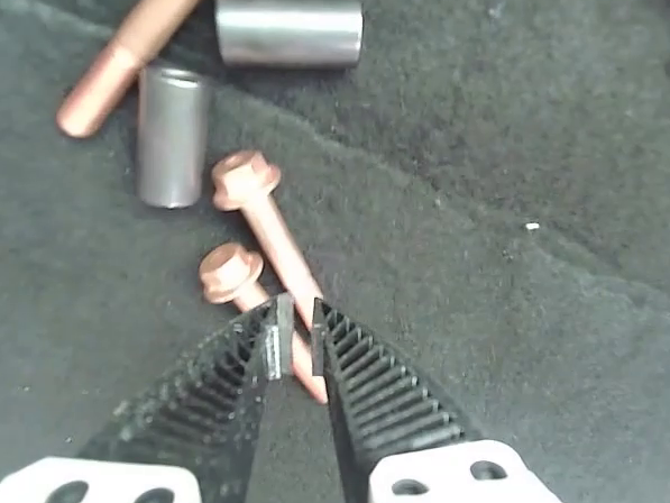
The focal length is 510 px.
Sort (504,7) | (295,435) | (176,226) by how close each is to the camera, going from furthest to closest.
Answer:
(295,435) > (176,226) > (504,7)

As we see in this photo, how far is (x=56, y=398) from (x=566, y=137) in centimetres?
18.7

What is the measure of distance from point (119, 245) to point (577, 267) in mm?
142

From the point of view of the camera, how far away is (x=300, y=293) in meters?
0.161

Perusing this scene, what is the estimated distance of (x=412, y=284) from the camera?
163 mm

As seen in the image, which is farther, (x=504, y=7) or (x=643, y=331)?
(x=643, y=331)

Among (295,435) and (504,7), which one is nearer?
(504,7)

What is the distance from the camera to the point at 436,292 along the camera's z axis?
0.538 ft

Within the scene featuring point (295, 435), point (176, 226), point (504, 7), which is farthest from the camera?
point (295, 435)

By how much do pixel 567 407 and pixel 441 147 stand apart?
11.0 cm

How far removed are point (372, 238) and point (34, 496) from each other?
4.24 inches

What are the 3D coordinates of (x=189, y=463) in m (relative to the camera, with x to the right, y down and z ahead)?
(-0.023, 0.033, 0.081)

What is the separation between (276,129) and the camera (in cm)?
14.1

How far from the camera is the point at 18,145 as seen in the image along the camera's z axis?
140 mm

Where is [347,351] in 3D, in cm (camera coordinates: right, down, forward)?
(0.3, 2.2, 11.3)

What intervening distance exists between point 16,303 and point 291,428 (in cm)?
10.3

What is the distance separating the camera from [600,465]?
7.92 inches

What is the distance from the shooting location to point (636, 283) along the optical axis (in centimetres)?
16.5

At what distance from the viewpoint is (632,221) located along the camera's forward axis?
0.508ft

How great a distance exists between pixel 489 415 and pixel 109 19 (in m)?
0.176

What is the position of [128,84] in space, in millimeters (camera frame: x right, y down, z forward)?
(-55, -44, 135)

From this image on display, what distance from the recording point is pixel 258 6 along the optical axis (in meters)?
0.124
